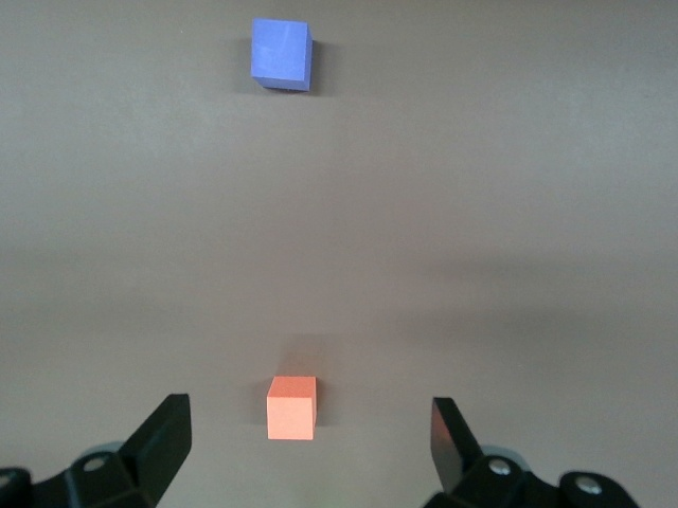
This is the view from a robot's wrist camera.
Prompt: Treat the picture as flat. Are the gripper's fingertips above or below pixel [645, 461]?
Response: above

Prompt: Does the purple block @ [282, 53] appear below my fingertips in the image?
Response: no

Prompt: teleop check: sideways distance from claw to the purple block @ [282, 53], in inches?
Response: 2.0 to the left

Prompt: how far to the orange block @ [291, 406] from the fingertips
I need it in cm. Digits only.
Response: 40.6

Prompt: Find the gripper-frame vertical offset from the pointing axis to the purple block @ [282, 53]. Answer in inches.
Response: 9.7 up

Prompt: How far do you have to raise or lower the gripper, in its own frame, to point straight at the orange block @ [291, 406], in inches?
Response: 7.2 down

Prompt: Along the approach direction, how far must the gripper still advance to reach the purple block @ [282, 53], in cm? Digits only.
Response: 31.4

